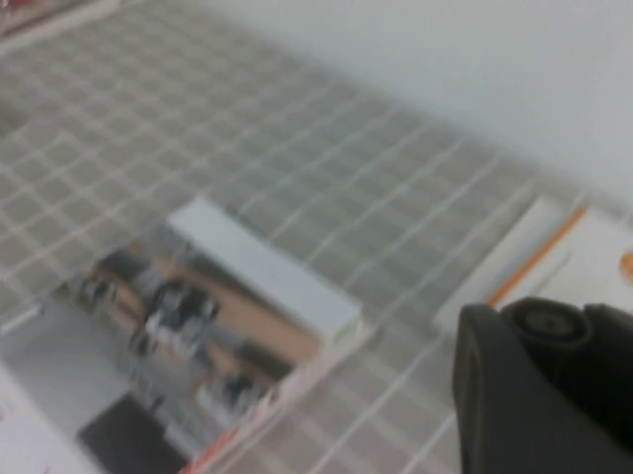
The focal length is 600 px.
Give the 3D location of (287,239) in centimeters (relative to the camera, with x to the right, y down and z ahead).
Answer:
(-2.1, -0.4, 58.7)

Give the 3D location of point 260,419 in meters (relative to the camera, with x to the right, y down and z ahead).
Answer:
(-0.036, 0.133, 0.453)

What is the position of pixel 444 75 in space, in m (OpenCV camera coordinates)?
(0.155, -0.193, 0.687)

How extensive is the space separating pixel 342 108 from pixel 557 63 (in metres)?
0.26

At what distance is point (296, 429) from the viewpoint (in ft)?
1.48

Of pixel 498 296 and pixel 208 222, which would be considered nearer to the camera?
pixel 498 296

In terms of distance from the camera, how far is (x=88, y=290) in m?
0.52

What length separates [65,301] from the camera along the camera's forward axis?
0.52 metres

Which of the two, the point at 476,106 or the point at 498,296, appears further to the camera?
the point at 476,106

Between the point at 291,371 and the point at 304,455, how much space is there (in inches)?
2.43

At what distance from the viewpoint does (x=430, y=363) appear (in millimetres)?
485

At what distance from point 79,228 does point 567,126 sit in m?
0.51

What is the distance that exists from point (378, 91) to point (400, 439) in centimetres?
47.0

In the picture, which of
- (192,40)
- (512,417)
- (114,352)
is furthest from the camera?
(192,40)

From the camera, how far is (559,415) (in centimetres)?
7.5

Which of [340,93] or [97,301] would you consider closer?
[97,301]

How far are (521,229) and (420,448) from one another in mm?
253

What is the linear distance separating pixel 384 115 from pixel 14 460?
52.9cm

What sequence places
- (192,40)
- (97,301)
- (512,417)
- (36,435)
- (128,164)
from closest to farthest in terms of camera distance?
(512,417) → (36,435) → (97,301) → (128,164) → (192,40)

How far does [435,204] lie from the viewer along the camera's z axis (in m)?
0.61

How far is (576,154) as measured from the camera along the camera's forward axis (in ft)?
2.06

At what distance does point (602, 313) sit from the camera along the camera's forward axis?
108 mm

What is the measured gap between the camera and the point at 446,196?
62.4 cm
